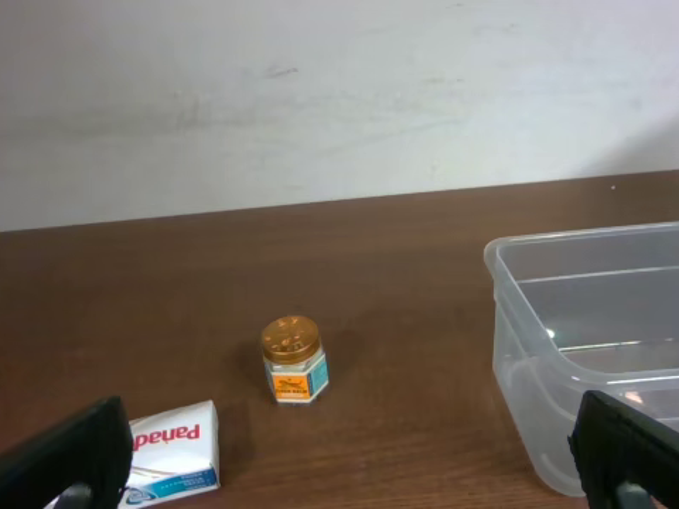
### If this photo were cropped to just its left half, would most of the container @ (x=652, y=313) survive the crop?
no

### In the camera's view, which direction should the gripper travel to reach the jar, left or right?
left

